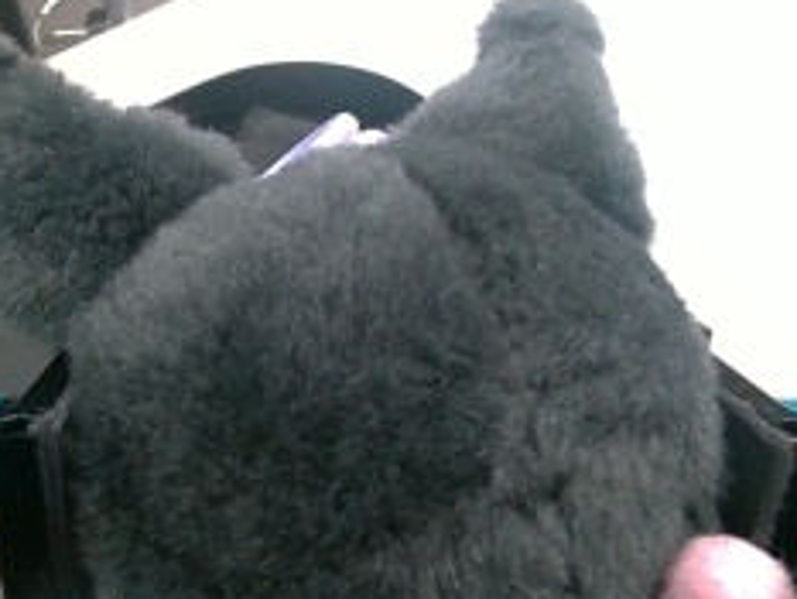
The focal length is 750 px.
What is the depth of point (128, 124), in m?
0.083
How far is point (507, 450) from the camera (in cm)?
6.6
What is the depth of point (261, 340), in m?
0.068
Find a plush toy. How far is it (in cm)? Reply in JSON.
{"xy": [398, 453], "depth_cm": 6.6}
